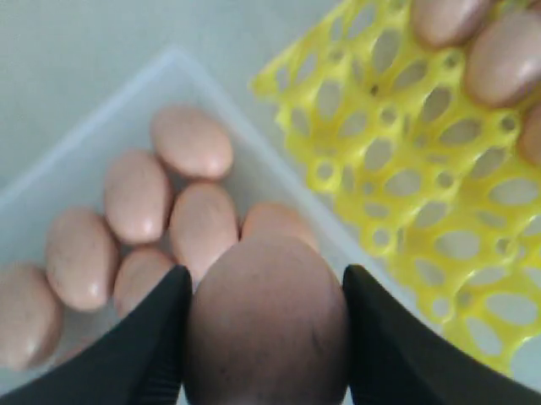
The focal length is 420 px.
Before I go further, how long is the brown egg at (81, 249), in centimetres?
I'd guess 5.9 cm.
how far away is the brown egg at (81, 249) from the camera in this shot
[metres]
It's about 0.234 m away.
